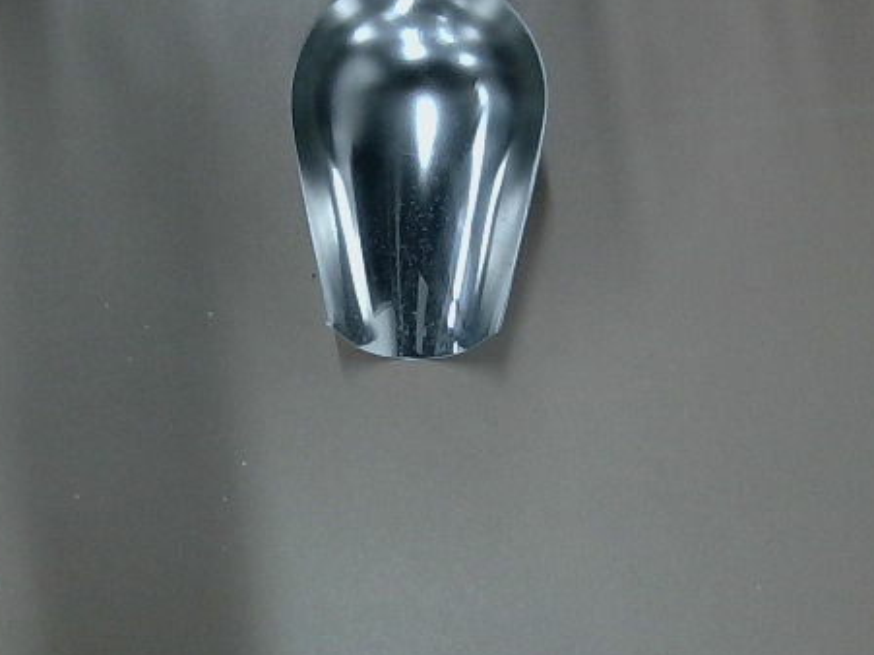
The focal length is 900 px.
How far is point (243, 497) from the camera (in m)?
0.37
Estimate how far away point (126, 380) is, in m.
0.37
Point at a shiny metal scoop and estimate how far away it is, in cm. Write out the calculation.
Pixel: (419, 88)
Edge pixels: (293, 117), (543, 117)
Size in the image = 543 - 293 = 250 px
Real size ~ 9.4 cm
Depth = focal length * real size / size in the image = 900 * 9.4 / 250 = 33.8 cm
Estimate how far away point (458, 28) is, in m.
0.33
